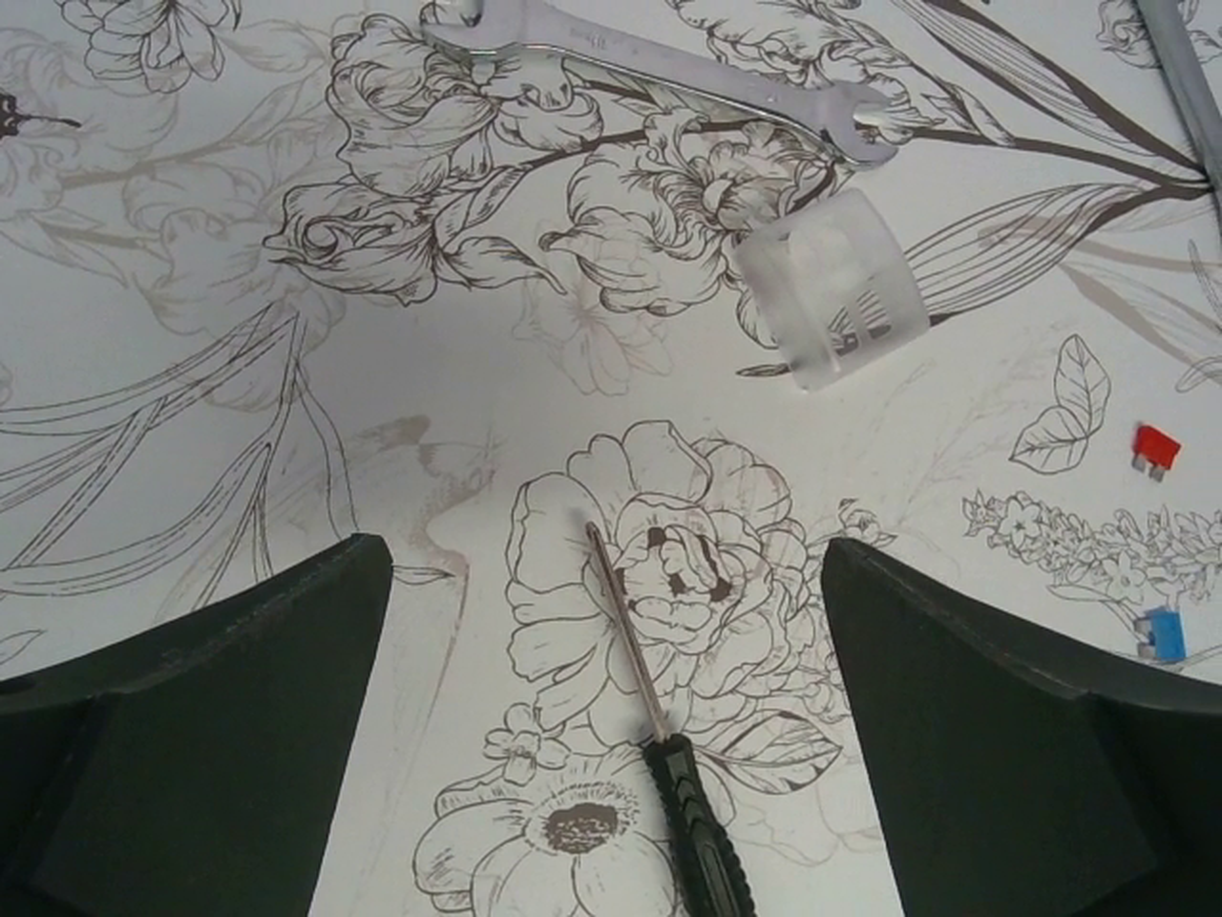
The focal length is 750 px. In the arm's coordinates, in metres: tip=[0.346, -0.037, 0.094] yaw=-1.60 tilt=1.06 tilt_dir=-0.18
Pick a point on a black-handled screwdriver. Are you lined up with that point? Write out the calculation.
Black-handled screwdriver: pixel (715, 887)
Going straight down, the gripper lands at: (518, 563)
Offset right in the image ≈ 0.059 m
Offset up in the image ≈ -0.097 m
Image right, in the arm's axes = (cos(yaw), sin(yaw)) = (cos(-1.60), sin(-1.60)) = (-0.029, -1.000)
Image up, in the arm's axes = (-sin(yaw), cos(yaw)) = (1.000, -0.029)
Move = offset right × image right + offset up × image up = 0.059 × (-0.029, -1.000) + (-0.097) × (1.000, -0.029) = (-0.099, -0.056) m
Goal = tip + move = (0.346, -0.037) + (-0.099, -0.056) = (0.247, -0.093) m
Length of the move = √((-0.099)² + (-0.056)²) = 0.114 m
Lined up (within 0.02 m)? 0.114 ≥ 0.02, so no
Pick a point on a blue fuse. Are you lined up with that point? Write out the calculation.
Blue fuse: pixel (1159, 629)
Going straight down, the gripper lands at: (518, 563)
Offset right in the image ≈ 0.257 m
Offset up in the image ≈ -0.026 m
Image right, in the arm's axes = (cos(yaw), sin(yaw)) = (cos(-1.60), sin(-1.60)) = (-0.029, -1.000)
Image up, in the arm's axes = (-sin(yaw), cos(yaw)) = (1.000, -0.029)
Move = offset right × image right + offset up × image up = 0.257 × (-0.029, -1.000) + (-0.026) × (1.000, -0.029) = (-0.033, -0.256) m
Goal = tip + move = (0.346, -0.037) + (-0.033, -0.256) = (0.313, -0.293) m
Length of the move = √((-0.033)² + (-0.256)²) = 0.258 m
Lined up (within 0.02 m)? 0.258 ≥ 0.02, so no
